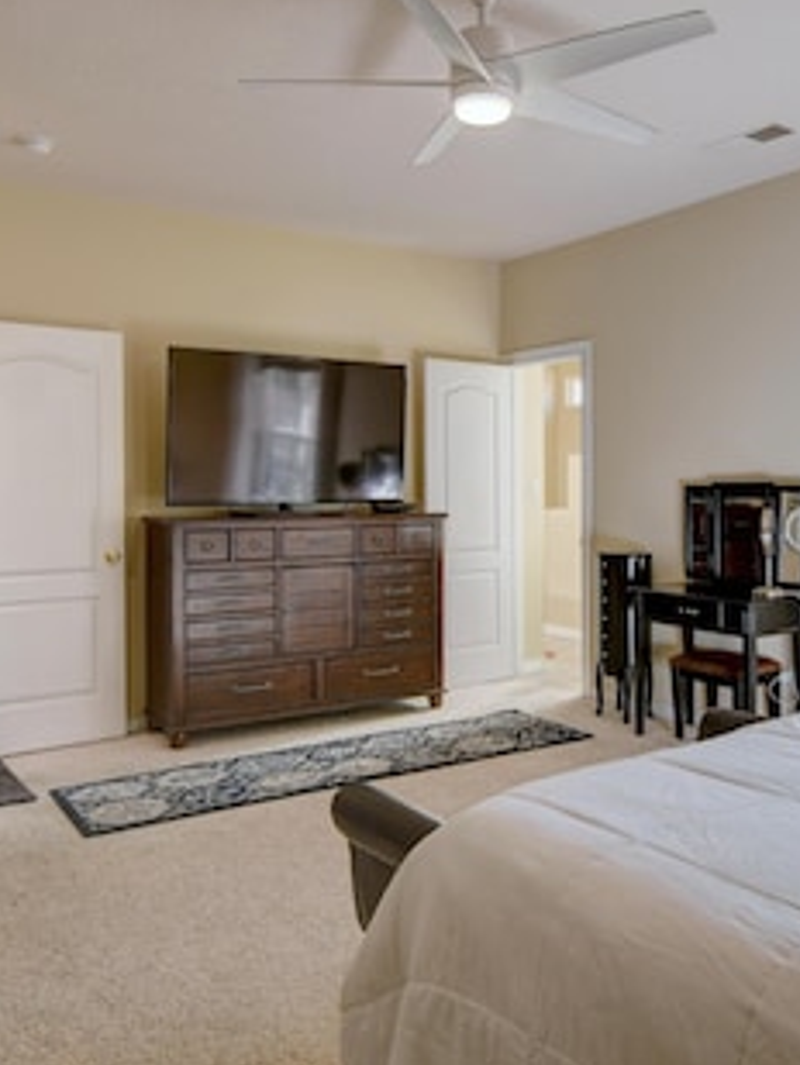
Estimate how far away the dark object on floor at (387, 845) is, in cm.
196.7
